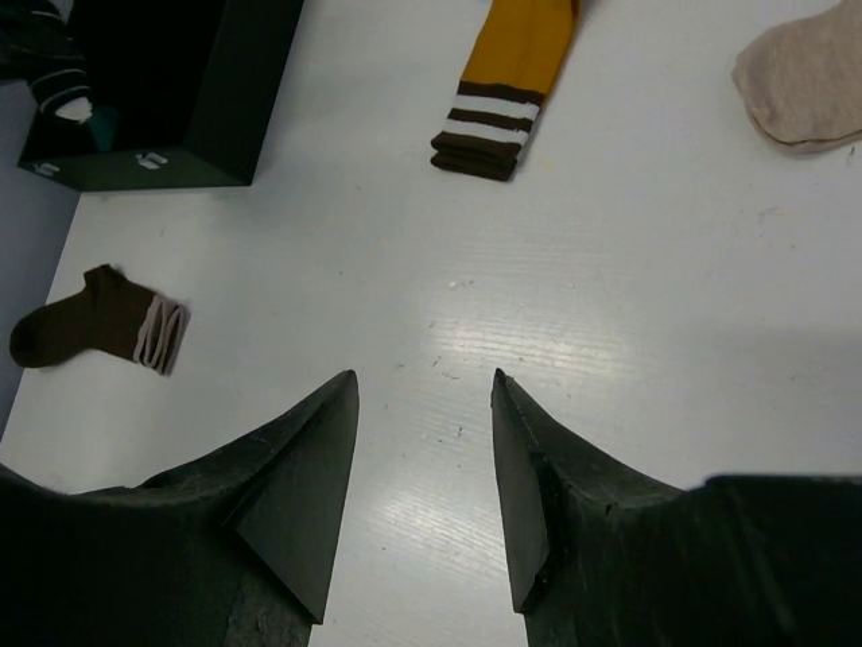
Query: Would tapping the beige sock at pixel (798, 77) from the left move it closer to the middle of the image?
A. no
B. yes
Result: A
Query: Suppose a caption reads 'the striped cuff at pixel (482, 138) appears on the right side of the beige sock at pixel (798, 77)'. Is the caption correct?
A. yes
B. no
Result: B
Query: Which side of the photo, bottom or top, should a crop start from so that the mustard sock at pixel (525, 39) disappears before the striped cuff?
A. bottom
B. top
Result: B
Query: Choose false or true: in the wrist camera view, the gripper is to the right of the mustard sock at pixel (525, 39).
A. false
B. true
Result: A
